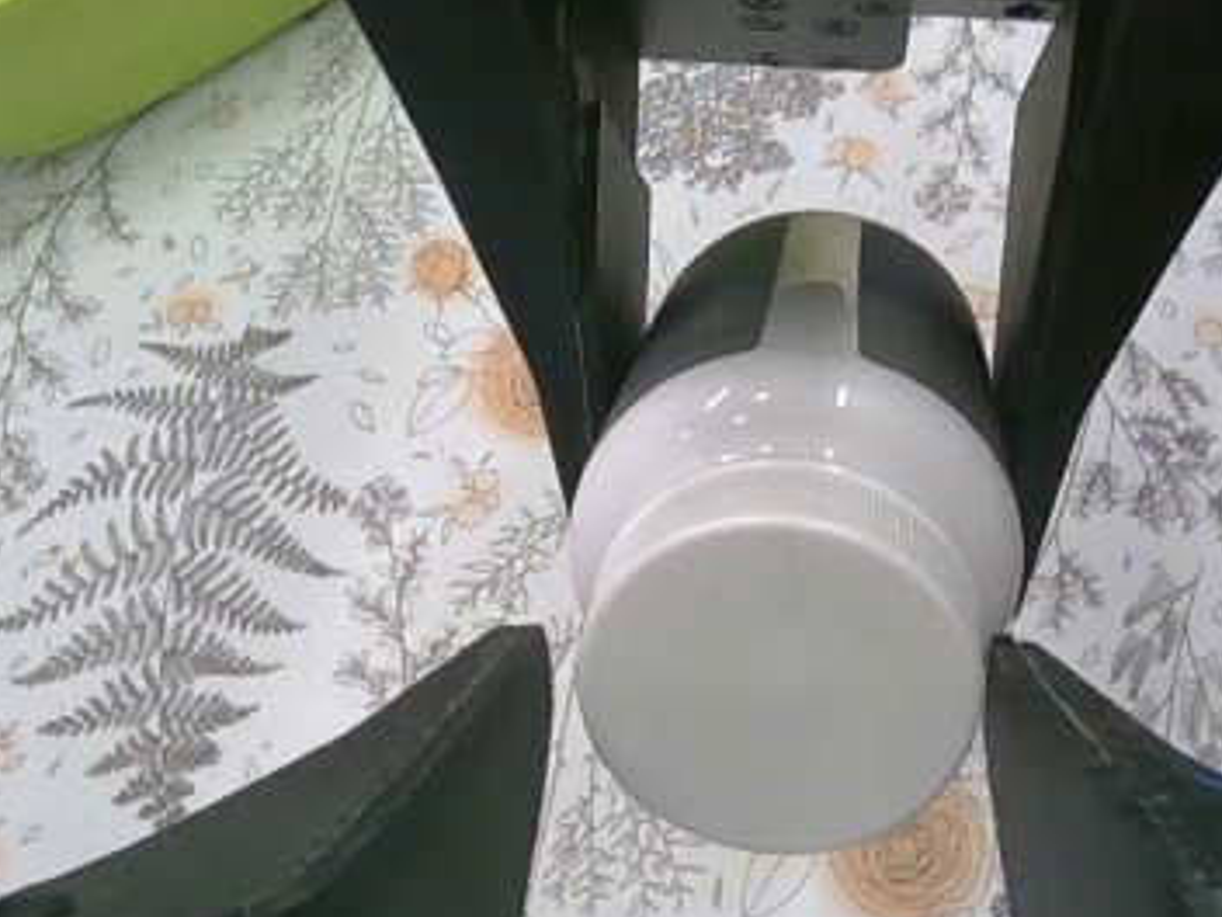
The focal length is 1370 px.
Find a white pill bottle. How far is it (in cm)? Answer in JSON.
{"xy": [793, 550], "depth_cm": 12.4}
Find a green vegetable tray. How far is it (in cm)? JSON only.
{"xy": [130, 12], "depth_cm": 41.4}
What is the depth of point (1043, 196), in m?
0.153
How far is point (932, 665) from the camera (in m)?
0.129
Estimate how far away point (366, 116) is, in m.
0.456
